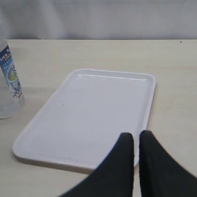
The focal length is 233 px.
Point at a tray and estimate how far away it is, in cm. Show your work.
Location: (94, 113)
Endpoints: (40, 108), (146, 127)
Size in the image = √((146 - 40)² + (127 - 108)²) = 108 px
Actual size ≈ 20.0 cm
Distance from the camera = focal length · actual size / size in the image = 233 · 20.0 / 108 = 43.1 cm
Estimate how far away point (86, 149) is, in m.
0.358
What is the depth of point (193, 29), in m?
0.691
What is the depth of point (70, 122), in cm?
40.9
